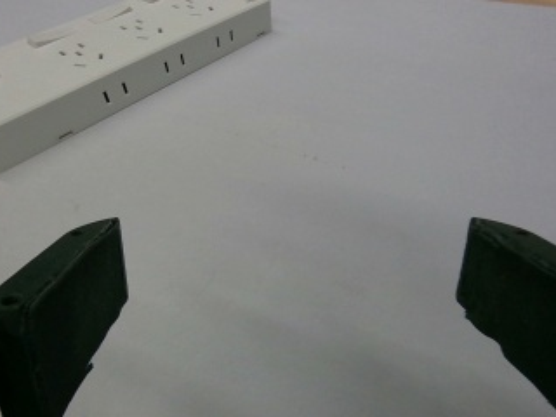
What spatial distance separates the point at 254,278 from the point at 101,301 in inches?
2.92

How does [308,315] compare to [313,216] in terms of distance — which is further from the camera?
[313,216]

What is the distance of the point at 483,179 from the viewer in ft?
0.595

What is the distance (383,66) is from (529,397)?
20.2cm

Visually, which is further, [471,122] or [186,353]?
[471,122]

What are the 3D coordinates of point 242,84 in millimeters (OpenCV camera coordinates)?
(-23, -79, 240)

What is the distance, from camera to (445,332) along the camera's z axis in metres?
0.133

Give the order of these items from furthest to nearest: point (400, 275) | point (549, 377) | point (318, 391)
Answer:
point (400, 275) → point (318, 391) → point (549, 377)

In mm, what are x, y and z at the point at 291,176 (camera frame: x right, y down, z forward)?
(6, -16, 184)

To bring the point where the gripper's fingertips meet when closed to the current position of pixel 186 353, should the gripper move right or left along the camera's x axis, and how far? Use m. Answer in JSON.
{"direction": "left", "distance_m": 0.034}

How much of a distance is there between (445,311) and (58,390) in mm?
123

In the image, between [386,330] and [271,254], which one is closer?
[386,330]

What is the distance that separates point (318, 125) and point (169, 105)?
9.2 centimetres

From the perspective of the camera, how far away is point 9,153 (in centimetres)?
18.7

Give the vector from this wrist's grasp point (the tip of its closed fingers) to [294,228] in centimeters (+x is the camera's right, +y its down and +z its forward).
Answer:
(0.4, 0.2, 5.0)

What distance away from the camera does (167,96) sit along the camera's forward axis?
0.764 feet

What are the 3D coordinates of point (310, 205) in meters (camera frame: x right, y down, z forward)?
(0.014, -0.001, 0.171)

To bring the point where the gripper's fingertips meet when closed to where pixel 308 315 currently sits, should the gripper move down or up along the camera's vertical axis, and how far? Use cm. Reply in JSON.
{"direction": "down", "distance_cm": 3.2}

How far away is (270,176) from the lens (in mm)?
184

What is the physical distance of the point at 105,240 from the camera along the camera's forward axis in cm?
7.9

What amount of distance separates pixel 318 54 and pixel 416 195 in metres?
0.140

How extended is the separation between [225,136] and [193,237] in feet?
0.227

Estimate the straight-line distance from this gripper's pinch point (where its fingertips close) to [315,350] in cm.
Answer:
4.5

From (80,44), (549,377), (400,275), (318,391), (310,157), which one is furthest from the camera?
(80,44)

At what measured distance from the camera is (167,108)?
22.4cm

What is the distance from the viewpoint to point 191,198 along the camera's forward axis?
174mm

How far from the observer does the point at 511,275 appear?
7.9 cm
